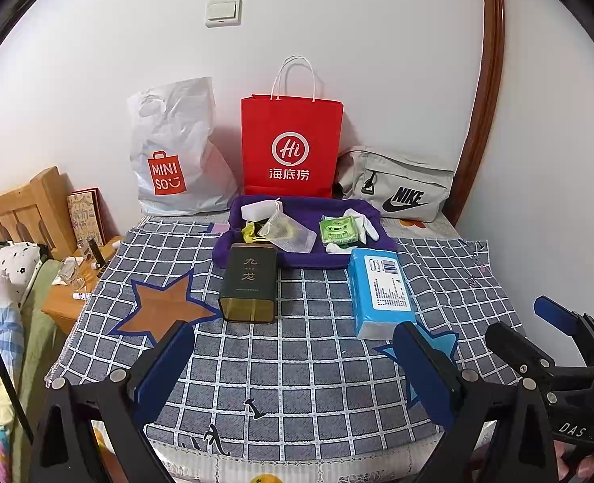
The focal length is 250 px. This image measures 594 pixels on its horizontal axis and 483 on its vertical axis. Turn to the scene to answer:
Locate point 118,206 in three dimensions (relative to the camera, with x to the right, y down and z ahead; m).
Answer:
(-0.626, -0.132, 0.695)

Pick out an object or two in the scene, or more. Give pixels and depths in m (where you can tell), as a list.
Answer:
- dark green tin [249, 282]: 0.343 m
- green frog tissue pack [338, 231]: 0.506 m
- blue tissue pack [381, 292]: 0.356 m
- white block [260, 208]: 0.518 m
- mesh pouch [287, 232]
- wooden nightstand [64, 300]

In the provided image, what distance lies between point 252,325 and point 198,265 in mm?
168

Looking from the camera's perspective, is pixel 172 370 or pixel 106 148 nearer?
pixel 172 370

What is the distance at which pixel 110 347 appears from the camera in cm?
27.1

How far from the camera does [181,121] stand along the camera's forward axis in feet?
1.337

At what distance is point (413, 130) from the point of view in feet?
2.089

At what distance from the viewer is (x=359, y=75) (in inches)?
21.06

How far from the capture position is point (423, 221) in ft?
2.158

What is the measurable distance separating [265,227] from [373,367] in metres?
0.327

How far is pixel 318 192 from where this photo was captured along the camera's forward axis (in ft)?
2.013

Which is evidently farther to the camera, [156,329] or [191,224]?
[191,224]

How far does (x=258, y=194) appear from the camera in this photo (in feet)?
1.946

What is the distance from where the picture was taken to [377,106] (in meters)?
0.592

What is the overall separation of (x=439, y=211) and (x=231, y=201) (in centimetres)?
66.7

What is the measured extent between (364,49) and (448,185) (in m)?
0.449

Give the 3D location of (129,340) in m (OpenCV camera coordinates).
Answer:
(-0.261, 0.151, 0.294)

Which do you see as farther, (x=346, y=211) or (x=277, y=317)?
(x=346, y=211)
